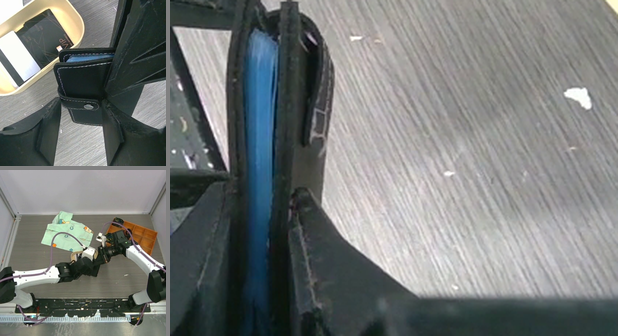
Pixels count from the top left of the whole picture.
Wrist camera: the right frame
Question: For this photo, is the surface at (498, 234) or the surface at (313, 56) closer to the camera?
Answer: The surface at (313, 56).

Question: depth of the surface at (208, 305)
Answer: The camera is 79 mm from the surface at (208, 305).

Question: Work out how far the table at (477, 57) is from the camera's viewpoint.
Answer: Depth: 272 mm.

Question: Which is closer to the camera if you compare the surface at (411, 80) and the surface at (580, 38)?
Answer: The surface at (580, 38) is closest.

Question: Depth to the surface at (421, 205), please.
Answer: Roughly 293 mm from the viewpoint.

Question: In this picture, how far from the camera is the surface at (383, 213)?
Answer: 305 mm or so.

